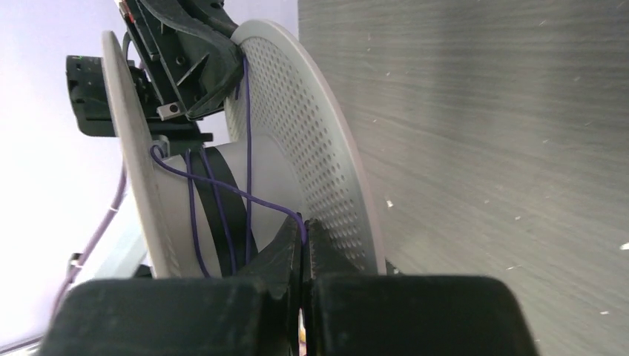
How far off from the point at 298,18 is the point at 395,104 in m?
0.331

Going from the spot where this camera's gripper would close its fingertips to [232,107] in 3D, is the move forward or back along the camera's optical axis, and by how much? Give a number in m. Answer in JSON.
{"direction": "forward", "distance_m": 0.076}

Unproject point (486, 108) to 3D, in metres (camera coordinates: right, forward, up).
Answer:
(0.175, 0.315, 0.073)

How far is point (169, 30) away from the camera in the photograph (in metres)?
0.222

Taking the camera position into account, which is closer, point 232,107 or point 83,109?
point 232,107

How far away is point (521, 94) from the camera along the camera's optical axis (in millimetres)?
282

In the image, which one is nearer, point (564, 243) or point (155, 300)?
point (155, 300)

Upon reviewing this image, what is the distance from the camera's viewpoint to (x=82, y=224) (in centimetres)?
67.9

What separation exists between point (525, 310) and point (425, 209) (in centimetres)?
15.2

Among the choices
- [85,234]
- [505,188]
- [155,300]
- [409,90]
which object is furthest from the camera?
[85,234]

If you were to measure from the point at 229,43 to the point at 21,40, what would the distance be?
58.0 cm

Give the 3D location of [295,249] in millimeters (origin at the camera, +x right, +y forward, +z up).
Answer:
(-5, 99, -21)

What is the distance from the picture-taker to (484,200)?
338 mm

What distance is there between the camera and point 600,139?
23.8 centimetres

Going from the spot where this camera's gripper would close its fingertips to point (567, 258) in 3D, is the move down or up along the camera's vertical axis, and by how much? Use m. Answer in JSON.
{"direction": "down", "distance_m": 0.048}

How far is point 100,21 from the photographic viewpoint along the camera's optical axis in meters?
0.568

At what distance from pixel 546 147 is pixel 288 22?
571 mm

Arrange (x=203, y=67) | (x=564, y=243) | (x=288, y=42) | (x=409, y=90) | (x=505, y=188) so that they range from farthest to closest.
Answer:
(x=409, y=90) > (x=505, y=188) > (x=564, y=243) > (x=203, y=67) > (x=288, y=42)

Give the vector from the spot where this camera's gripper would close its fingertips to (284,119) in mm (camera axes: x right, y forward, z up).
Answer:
(-11, 17, 51)

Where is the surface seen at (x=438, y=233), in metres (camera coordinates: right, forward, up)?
(0.163, 0.407, -0.065)

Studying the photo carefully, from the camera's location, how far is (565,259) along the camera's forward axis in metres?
0.277

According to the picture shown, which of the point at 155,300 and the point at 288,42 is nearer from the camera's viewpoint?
the point at 155,300

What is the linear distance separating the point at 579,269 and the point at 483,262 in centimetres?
9.4

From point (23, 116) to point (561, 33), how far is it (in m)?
0.778

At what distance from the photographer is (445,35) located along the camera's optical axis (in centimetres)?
34.1

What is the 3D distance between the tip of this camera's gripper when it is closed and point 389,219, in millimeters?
369

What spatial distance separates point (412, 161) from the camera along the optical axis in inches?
16.68
